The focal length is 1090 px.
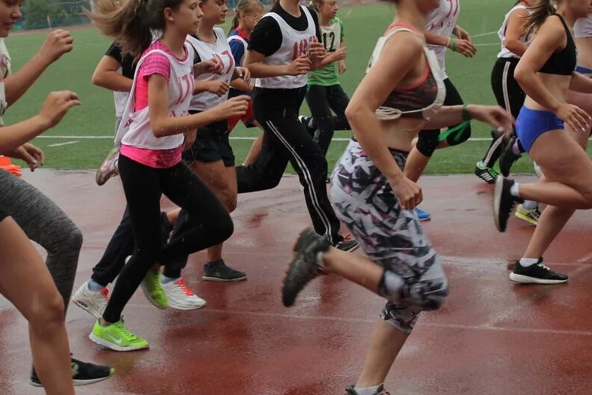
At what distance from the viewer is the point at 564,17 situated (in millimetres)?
6654

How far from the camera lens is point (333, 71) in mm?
9199

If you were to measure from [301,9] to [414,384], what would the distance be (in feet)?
12.2

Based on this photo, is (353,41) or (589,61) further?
(353,41)

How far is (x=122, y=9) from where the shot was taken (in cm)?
588

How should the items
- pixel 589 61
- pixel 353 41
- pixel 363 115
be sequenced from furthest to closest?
pixel 353 41
pixel 589 61
pixel 363 115

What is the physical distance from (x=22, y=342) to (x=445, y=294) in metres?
2.82

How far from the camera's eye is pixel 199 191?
232 inches

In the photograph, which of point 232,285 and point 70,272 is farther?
point 232,285

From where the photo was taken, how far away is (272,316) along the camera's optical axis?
6381 mm

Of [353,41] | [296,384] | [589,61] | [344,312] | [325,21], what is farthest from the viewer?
[353,41]

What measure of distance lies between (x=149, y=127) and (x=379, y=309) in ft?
5.67

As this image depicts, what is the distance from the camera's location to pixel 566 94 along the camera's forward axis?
679 centimetres

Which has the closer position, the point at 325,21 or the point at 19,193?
the point at 19,193

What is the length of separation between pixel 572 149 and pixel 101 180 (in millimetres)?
2925

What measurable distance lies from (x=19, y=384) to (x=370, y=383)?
1.89 m

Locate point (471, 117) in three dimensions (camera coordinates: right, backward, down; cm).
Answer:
(75, -466, -34)

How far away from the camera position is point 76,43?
49.5 m

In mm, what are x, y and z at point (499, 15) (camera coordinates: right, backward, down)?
(7416, -39808, -6638)

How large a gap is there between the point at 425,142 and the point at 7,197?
167 inches

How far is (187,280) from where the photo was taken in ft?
24.4

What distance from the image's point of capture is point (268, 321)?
628cm

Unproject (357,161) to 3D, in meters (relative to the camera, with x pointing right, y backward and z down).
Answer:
(0.25, -4.53, -0.15)
